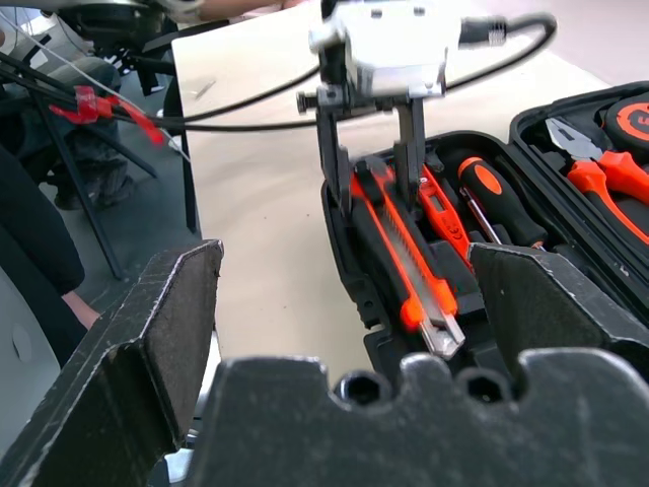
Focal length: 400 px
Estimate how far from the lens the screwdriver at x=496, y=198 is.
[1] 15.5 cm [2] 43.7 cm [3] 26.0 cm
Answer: 3
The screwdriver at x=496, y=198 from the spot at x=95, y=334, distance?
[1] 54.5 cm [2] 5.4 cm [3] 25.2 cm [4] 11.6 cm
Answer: 3
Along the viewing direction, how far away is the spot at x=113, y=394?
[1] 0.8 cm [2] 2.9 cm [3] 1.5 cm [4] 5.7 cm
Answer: 4
